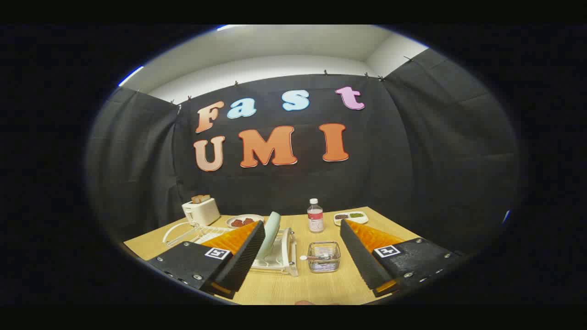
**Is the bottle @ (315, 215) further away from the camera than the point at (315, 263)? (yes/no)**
yes

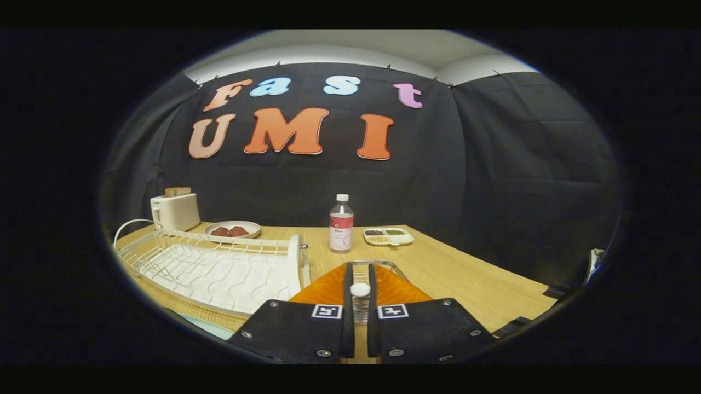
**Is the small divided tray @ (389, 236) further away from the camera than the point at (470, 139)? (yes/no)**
no

